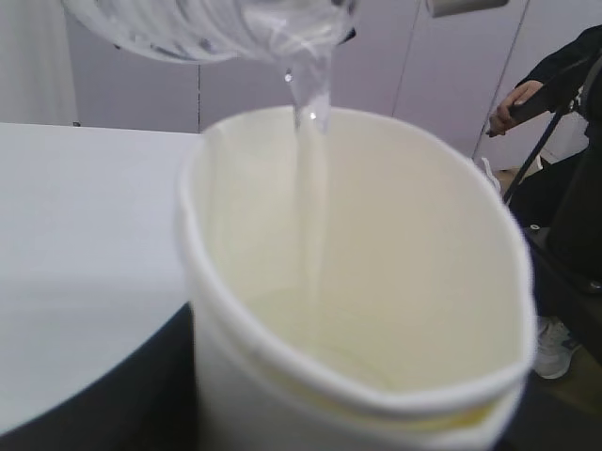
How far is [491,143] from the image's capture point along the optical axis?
1967 millimetres

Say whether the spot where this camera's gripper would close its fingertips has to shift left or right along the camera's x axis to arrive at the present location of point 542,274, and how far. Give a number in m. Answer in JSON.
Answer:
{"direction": "right", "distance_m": 0.174}

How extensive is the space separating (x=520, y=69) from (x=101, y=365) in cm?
192.4

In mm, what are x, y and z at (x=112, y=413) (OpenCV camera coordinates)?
(-28, 31, 70)

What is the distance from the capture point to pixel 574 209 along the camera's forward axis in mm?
330

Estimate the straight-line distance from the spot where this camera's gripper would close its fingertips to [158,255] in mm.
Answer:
239

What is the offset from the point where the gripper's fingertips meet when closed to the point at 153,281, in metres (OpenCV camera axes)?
(-0.101, 0.016, 0.192)

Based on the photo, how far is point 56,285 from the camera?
0.30m

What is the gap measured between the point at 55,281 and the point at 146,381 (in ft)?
0.84

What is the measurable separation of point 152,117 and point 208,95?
0.635 feet

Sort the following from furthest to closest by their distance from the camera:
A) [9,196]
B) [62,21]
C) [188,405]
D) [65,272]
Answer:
[62,21]
[9,196]
[65,272]
[188,405]

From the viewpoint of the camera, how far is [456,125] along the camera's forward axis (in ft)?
6.13

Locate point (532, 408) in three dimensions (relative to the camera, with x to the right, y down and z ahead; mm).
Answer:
(35, 30, 71)

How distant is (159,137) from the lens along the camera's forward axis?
49.3 centimetres

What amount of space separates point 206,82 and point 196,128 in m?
0.16

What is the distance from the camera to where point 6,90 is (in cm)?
108.0

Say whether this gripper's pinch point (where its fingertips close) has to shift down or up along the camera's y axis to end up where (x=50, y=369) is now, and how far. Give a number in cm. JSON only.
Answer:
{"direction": "down", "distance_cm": 5.3}

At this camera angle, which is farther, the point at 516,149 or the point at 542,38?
the point at 516,149

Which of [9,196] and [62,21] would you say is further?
[62,21]

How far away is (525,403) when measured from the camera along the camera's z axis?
72 mm

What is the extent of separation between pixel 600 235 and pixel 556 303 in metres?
0.06

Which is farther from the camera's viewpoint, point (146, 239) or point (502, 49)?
point (502, 49)

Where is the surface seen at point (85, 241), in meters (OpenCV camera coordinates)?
(-0.157, 0.023, 0.339)

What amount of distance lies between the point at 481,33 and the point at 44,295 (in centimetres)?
174.7

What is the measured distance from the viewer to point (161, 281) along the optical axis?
314 millimetres

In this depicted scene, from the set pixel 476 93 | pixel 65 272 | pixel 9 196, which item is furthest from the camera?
pixel 476 93

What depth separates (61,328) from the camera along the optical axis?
0.888 ft
